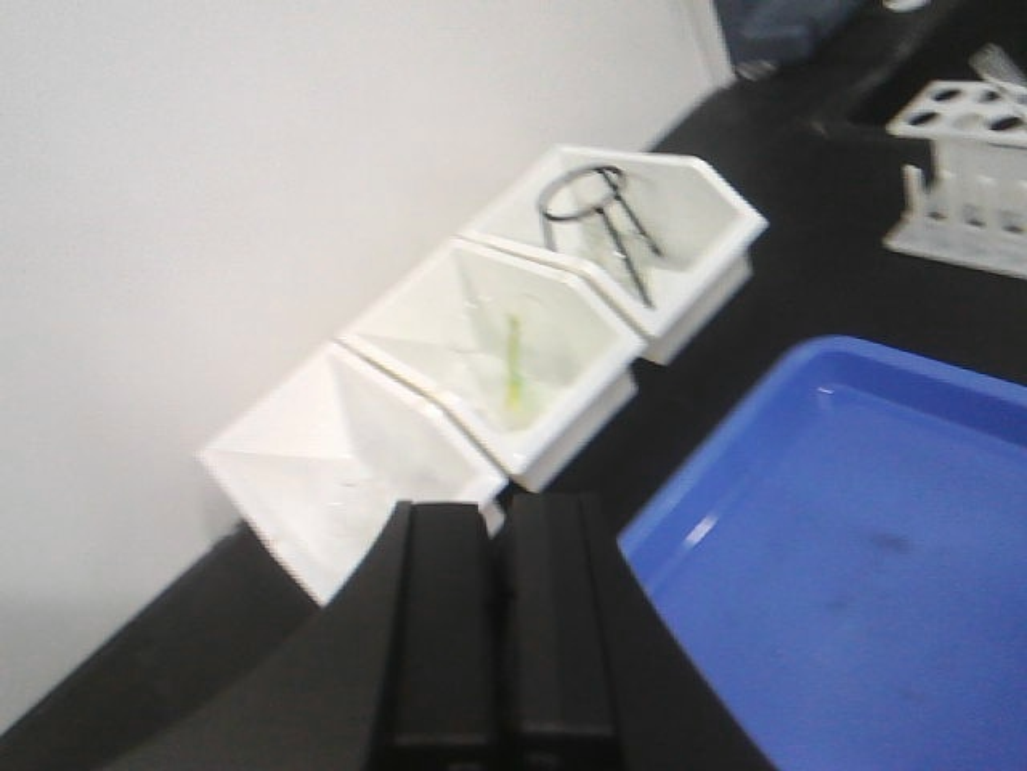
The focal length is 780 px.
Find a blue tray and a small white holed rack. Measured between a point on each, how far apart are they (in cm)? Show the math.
Blue tray: pixel (828, 558), depth ≈ 49.0 cm
Small white holed rack: pixel (965, 217), depth ≈ 60.6 cm
Difference in the image plane ≈ 27.7 cm
Depth difference = 60.6 - 49.0 = 11.6 cm
Total distance = √(difference in the image plane² + depth difference²) = √(27.7² + 11.6²) = 30.0 cm
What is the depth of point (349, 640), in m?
0.083
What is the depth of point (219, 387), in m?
0.738
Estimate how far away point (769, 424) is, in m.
0.563
